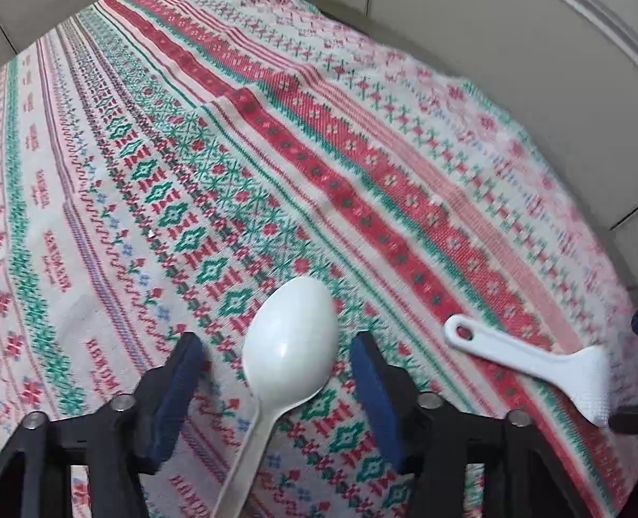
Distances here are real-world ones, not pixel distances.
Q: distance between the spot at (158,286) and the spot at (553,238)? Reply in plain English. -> The estimated distance from the spot at (553,238) to the spot at (158,286) is 0.216m.
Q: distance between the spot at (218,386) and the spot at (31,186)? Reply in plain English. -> The estimated distance from the spot at (31,186) to the spot at (218,386) is 0.190m.
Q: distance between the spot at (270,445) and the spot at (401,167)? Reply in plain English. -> The estimated distance from the spot at (401,167) to the spot at (270,445) is 0.146m.
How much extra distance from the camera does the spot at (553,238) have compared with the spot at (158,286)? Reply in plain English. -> The difference in camera distance, the spot at (553,238) minus the spot at (158,286), is 0.027m.
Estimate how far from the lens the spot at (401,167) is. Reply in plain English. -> In camera coordinates, the spot at (401,167) has a depth of 0.163m.
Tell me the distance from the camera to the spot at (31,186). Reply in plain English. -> The spot at (31,186) has a depth from the camera of 0.151m.
